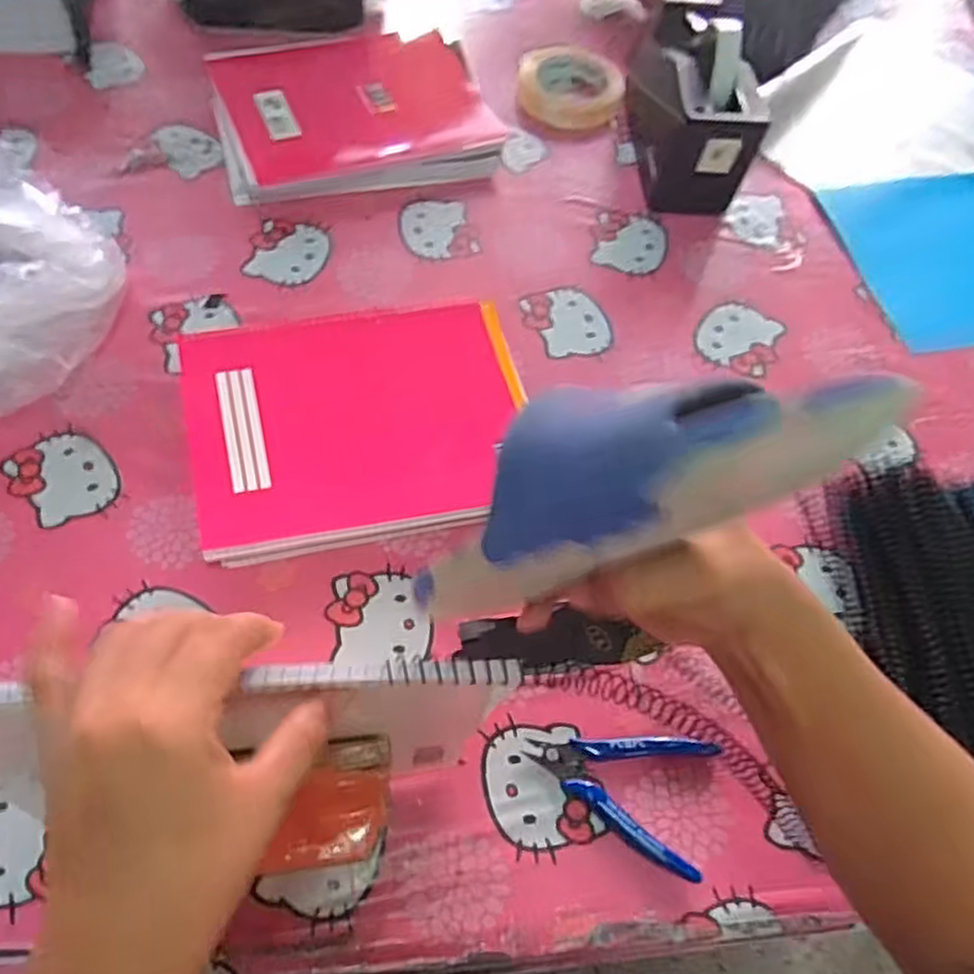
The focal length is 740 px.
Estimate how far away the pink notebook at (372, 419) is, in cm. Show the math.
Edge pixels: (185, 443), (525, 401)
Real span parallel to the image plane ~ 26.3 cm
Span in the image = sqrt((525 - 185)**2 + (443 - 401)**2) = 343 px
Depth = focal length * real span / span in the image = 740 * 26.3 / 343 = 56.7 cm
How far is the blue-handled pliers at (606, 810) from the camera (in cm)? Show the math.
Edge pixels: (530, 755), (719, 755)
Real span parallel to the image plane ~ 11.9 cm
Span in the image = 719 - 530 = 189 px
Depth = focal length * real span / span in the image = 740 * 11.9 / 189 = 46.6 cm
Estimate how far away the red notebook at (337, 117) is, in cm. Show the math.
Edge pixels: (224, 157), (505, 125)
Real span parallel to the image plane ~ 28.2 cm
Span in the image = sqrt((505 - 224)**2 + (157 - 125)**2) = 283 px
Depth = focal length * real span / span in the image = 740 * 28.2 / 283 = 73.7 cm
